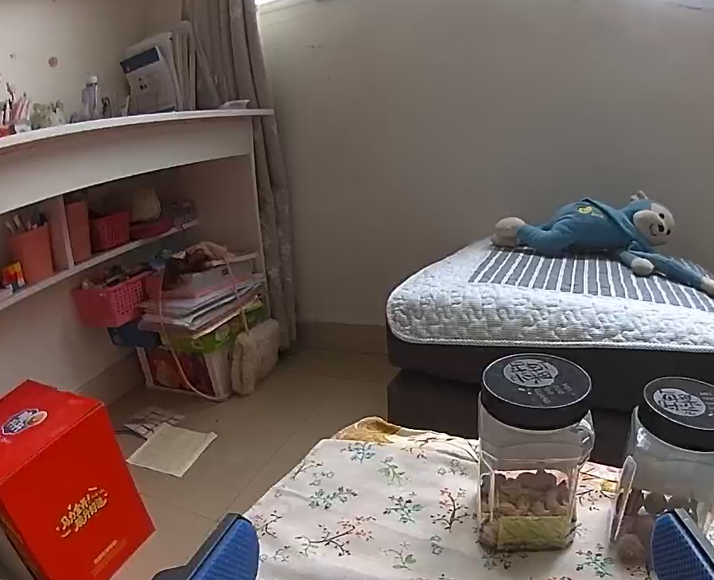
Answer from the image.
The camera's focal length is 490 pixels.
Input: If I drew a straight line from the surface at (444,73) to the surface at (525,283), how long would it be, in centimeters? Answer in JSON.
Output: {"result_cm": 69.5}
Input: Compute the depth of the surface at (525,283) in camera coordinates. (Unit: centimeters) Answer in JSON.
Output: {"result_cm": 73.0}
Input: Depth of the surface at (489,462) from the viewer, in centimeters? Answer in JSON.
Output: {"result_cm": 36.7}
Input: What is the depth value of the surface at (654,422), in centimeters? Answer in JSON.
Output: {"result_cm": 31.7}
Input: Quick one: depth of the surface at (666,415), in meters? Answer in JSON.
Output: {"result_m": 0.312}
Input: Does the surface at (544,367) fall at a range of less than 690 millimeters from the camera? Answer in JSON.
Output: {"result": true}
